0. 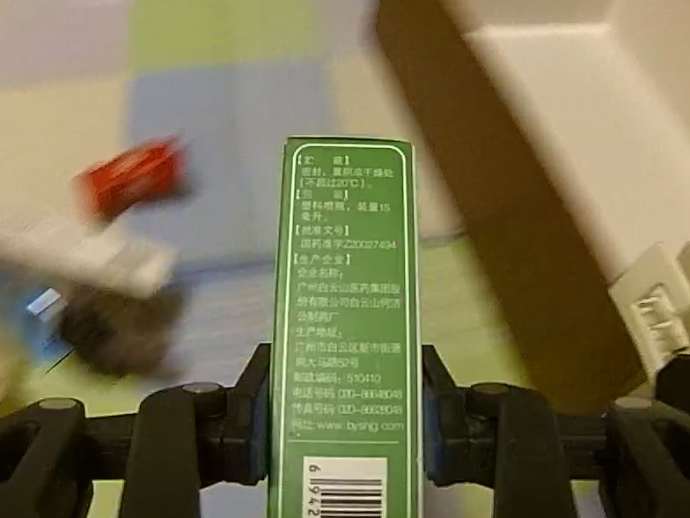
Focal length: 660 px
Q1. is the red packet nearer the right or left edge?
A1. left

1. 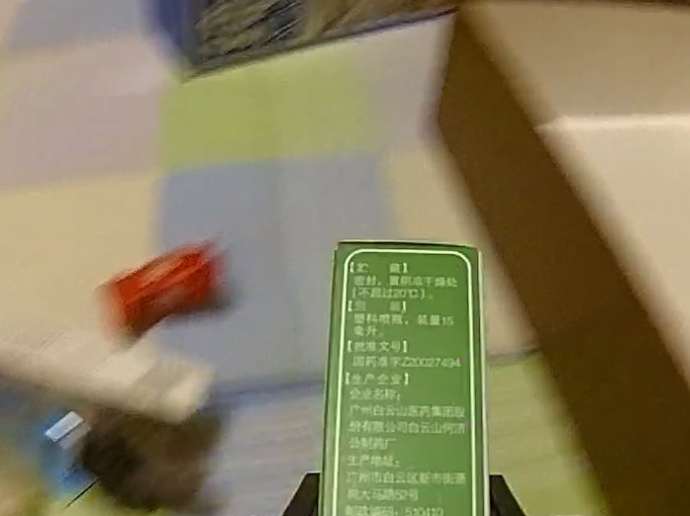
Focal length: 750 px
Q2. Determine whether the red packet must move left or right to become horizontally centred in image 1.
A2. right

